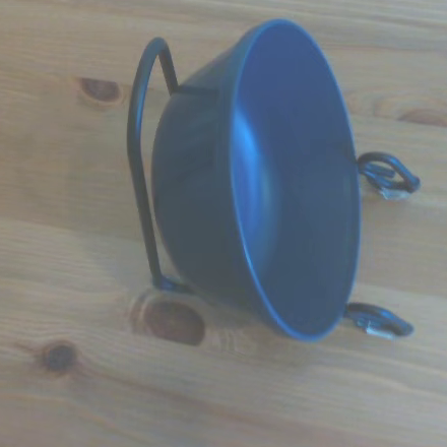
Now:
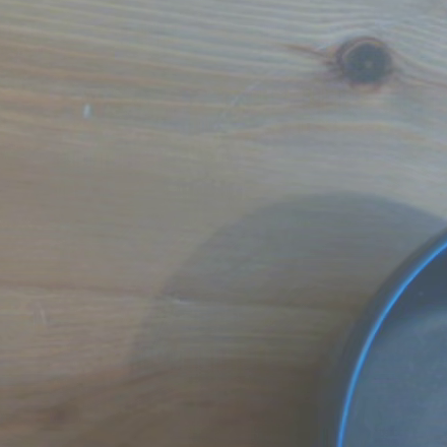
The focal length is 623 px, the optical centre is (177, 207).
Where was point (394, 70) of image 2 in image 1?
[76, 363]
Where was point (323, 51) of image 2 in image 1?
[35, 348]
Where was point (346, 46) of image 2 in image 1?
[50, 346]
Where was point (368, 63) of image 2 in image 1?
[61, 357]
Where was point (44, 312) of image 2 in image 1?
out of view
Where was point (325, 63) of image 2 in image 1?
[34, 356]
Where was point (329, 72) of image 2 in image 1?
[35, 362]
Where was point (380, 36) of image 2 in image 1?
[73, 340]
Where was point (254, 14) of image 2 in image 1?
out of view
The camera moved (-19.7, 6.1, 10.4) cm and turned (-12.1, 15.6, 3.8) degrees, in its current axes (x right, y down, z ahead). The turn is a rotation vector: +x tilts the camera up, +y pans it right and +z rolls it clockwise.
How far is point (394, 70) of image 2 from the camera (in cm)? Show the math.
Same point in image 1: (76, 363)
Lens distortion: small
With the camera's turn undone = (76, 363) rotated by (12.1, -15.6, -3.8) degrees = (-98, 247)
Parallax in x = -98 − 394 = -492 px
Pixels from centre = -98 − 177 = -275 px
Depth = (focal length × move right − pixels from centre × move ahead) / parallax = (623 × (-19.7) − (-275) × 10.4) / (-492) = (-12273.1 − (-2860)) / (-492) = -9413.1 / (-492) = 19.1 cm
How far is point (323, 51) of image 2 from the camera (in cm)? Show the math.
Same point in image 1: (35, 348)
Lens distortion: small
With the camera's turn undone = (35, 348) rotated by (12.1, -15.6, -3.8) degrees = (-147, 237)
Parallax in x = -147 − 323 = -470 px
Pixels from centre = -147 − 177 = -324 px
Depth = (focal length × move right − pixels from centre × move ahead) / parallax = (623 × (-19.7) − (-324) × 10.4) / (-470) = (-12273.1 − (-3369.6)) / (-470) = -8903.5 / (-470) = 18.9 cm
